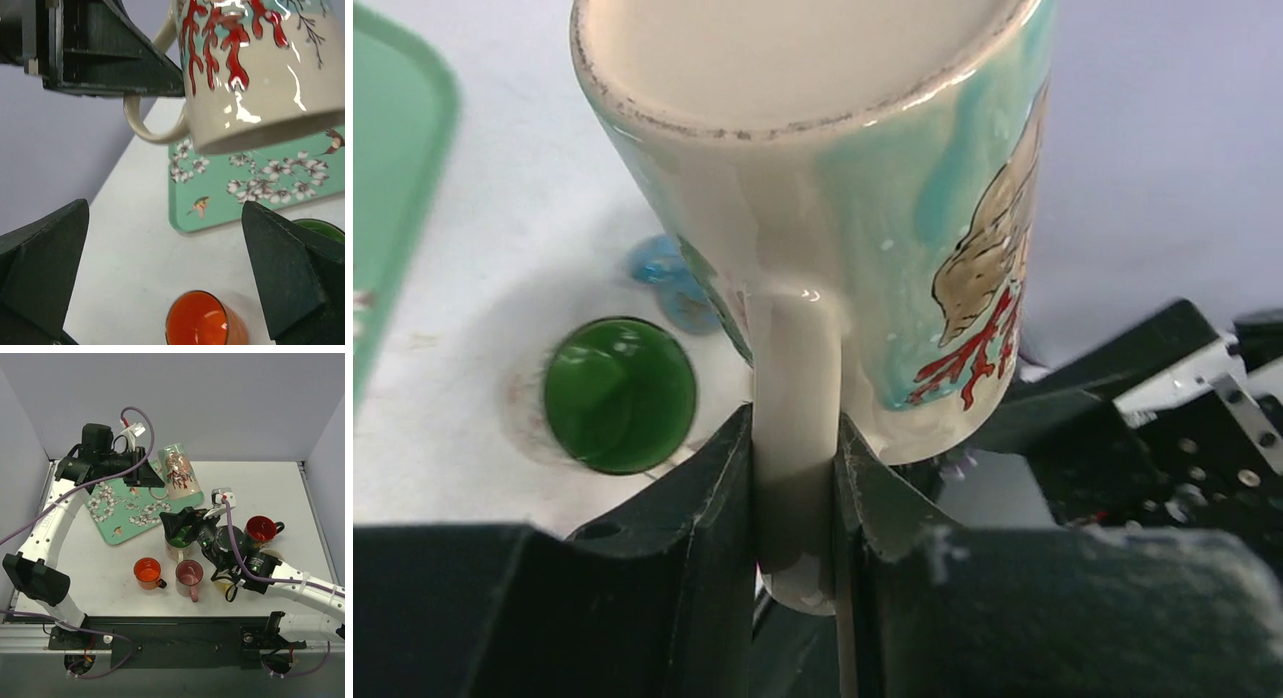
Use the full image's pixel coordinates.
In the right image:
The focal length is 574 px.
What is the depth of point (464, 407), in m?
0.394
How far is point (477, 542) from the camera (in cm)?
3.4
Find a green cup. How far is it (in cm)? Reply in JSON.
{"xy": [621, 393], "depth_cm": 44.8}
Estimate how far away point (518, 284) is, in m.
0.427
